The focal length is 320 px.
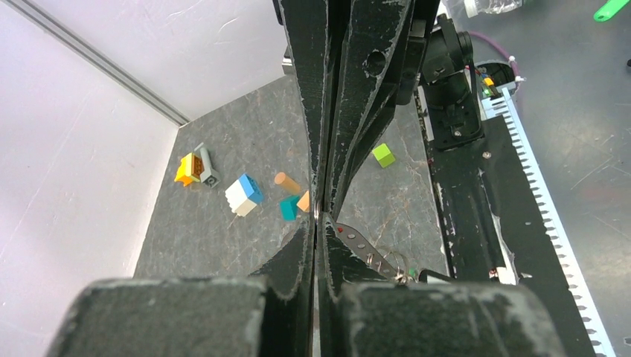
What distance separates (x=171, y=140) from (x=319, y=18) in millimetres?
968

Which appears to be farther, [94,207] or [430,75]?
[94,207]

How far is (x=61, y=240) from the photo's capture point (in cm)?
67.3

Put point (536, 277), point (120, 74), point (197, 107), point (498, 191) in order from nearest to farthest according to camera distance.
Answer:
point (536, 277)
point (498, 191)
point (120, 74)
point (197, 107)

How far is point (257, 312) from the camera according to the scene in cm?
3.3

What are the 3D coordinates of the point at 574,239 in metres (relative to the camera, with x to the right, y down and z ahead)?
(0.284, 0.067, 0.356)

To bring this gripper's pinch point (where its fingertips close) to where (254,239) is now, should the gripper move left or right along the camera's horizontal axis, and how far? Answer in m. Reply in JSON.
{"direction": "left", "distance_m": 0.121}

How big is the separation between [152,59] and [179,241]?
482 mm

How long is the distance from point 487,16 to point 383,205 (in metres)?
0.393

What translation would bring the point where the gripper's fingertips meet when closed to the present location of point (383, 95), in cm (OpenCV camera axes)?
(3.3, -5.9, 0.6)

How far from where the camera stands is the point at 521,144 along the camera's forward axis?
0.435 meters

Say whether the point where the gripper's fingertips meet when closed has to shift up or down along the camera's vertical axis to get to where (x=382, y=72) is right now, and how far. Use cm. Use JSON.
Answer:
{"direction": "up", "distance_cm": 6.1}

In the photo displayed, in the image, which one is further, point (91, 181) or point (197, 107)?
point (197, 107)

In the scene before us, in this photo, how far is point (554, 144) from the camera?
1.353 feet

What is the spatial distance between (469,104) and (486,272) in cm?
25.4

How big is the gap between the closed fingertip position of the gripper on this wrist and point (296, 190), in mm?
453

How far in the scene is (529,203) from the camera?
0.396 m

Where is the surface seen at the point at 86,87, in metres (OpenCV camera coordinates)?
(-0.582, -0.230, 0.793)

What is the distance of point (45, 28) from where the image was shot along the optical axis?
0.736 m

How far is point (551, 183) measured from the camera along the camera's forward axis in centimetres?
39.4

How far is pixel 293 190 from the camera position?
59.7cm

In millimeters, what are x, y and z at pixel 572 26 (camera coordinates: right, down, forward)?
(377, -229, 477)

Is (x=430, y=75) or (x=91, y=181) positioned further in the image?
(x=91, y=181)

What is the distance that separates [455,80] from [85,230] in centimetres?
80.7

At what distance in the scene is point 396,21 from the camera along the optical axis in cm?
11.7

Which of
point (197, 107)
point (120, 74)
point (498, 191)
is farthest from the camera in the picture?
point (197, 107)

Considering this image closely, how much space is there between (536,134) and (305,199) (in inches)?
13.85
